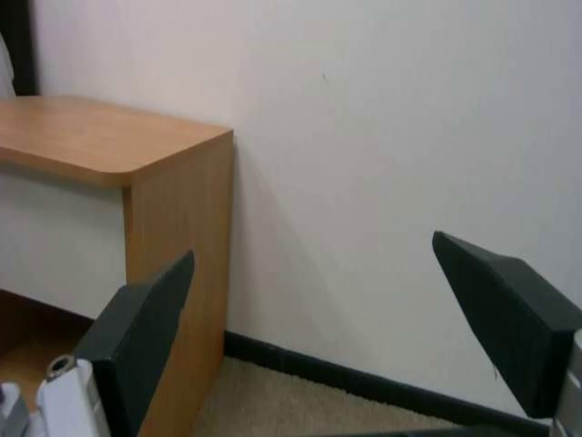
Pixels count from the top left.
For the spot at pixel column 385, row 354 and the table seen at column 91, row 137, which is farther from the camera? the spot at pixel column 385, row 354
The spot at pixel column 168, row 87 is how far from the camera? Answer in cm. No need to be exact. 64cm
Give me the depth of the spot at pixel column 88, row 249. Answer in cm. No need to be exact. 36cm
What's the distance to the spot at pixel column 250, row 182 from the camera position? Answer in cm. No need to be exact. 66cm
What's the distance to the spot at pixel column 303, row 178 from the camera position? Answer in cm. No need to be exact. 63cm
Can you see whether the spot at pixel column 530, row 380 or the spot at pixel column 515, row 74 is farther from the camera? the spot at pixel column 515, row 74
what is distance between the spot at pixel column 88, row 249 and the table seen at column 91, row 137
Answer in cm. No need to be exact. 13cm
